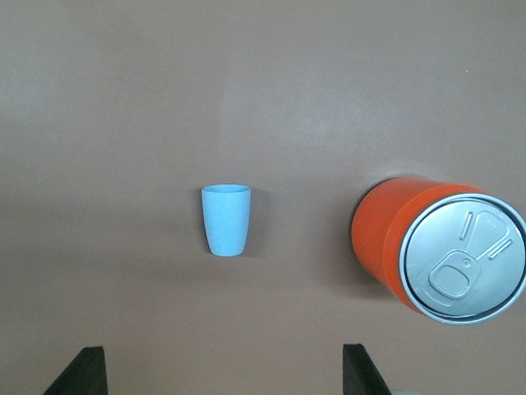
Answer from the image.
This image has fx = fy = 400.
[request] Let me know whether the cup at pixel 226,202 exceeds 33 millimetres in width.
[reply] yep
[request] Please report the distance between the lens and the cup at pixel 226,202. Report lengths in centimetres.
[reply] around 61.7 centimetres
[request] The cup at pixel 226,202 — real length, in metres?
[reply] around 0.120 metres
